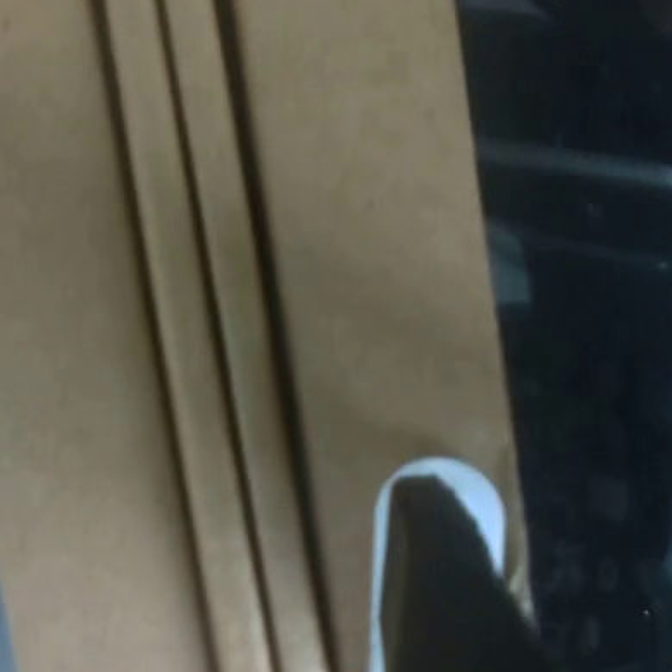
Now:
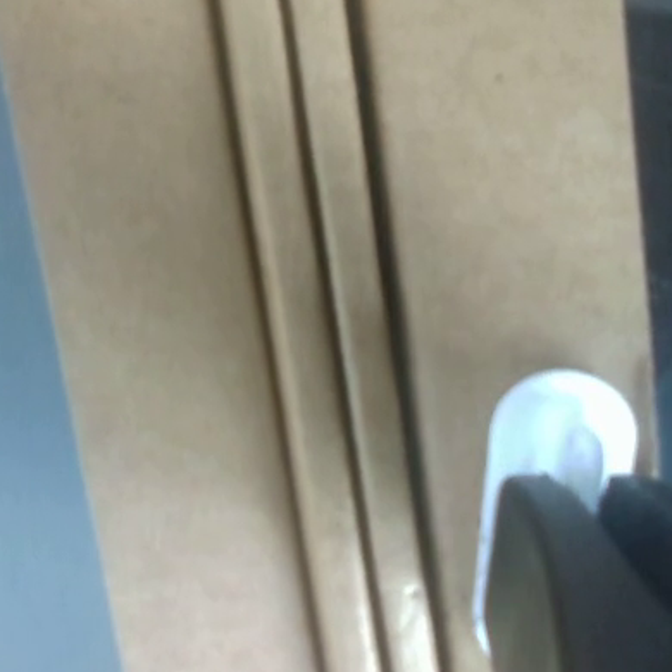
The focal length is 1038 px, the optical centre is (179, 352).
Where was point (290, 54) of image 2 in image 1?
[193, 206]
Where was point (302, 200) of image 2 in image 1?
[207, 335]
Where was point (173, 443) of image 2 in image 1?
[89, 564]
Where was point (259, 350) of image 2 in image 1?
[169, 474]
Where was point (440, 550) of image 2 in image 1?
[343, 667]
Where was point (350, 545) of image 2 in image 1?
[259, 663]
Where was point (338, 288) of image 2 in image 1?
[241, 416]
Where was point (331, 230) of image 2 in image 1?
[234, 362]
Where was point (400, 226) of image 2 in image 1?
[296, 359]
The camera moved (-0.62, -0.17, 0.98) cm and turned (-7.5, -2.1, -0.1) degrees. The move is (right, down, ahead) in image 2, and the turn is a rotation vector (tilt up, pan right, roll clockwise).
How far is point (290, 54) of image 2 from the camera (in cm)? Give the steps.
Match in image 1: (193, 206)
Lens distortion: small
With the camera's turn undone = (193, 206) rotated by (7.5, 2.1, 0.1) degrees = (232, 64)
Parallax in x = 232 − 290 = -58 px
Pixels from centre = 232 − 179 = 53 px
Depth = (focal length × move right − pixels from centre × move ahead) / parallax = (1038 × (-0.62) − 53 × 0.98) / (-58) = (-643.56 − 51.94) / (-58) = -695.5 / (-58) = 12.0 cm
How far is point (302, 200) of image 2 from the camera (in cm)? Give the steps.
Match in image 1: (207, 335)
Lens distortion: small
With the camera's turn undone = (207, 335) rotated by (7.5, 2.1, 0.1) degrees = (246, 198)
Parallax in x = 246 − 302 = -56 px
Pixels from centre = 246 − 179 = 67 px
Depth = (focal length × move right − pixels from centre × move ahead) / parallax = (1038 × (-0.62) − 67 × 0.98) / (-56) = (-643.56 − 65.66) / (-56) = -709.22 / (-56) = 12.7 cm
